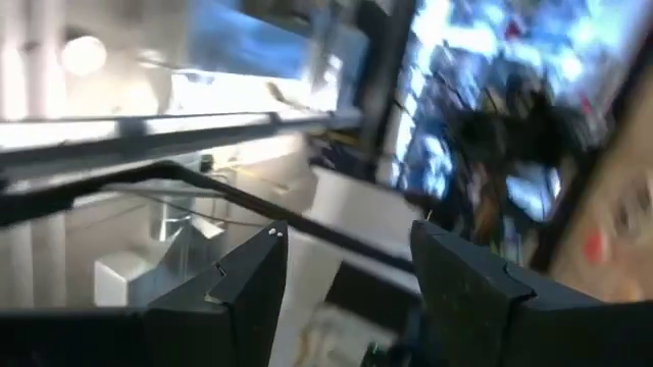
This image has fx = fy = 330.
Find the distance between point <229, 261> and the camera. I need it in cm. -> 7.6cm.
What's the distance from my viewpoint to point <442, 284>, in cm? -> 8.5cm.
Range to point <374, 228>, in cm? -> 286.2cm.
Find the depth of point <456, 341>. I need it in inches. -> 3.1in.
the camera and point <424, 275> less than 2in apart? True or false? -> False.
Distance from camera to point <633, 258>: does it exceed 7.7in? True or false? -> True.
